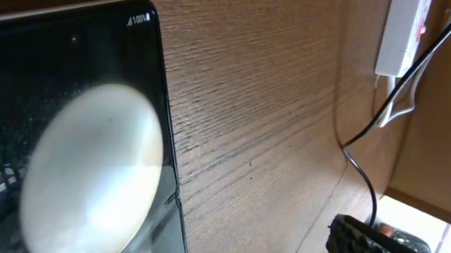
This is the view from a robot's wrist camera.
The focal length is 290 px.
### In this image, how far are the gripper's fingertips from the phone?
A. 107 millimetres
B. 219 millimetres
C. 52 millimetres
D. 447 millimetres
C.

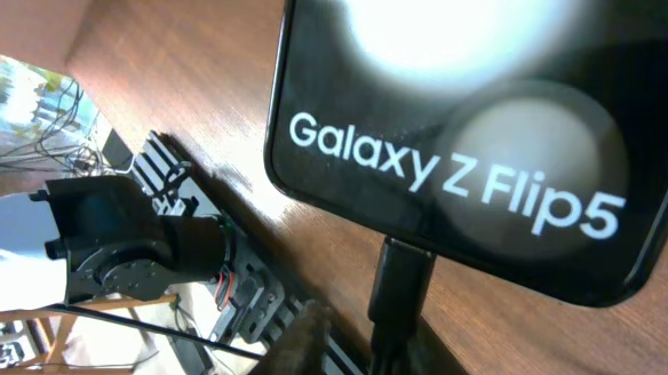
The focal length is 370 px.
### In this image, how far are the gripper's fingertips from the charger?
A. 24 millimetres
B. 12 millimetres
A.

